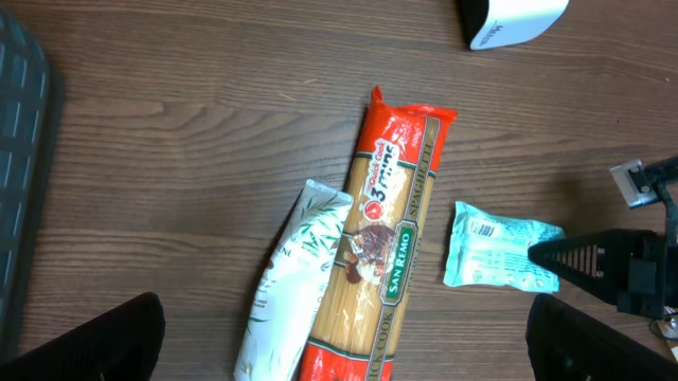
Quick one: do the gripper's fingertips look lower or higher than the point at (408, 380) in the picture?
In the picture, the gripper's fingertips appear higher than the point at (408, 380).
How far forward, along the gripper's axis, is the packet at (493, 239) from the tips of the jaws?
Around 22.9 centimeters to go.
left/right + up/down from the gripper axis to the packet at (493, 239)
You'd move 15.9 centimeters right and 13.0 centimeters down.
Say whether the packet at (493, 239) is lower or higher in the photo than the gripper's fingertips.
In the photo, the packet at (493, 239) appears higher than the gripper's fingertips.
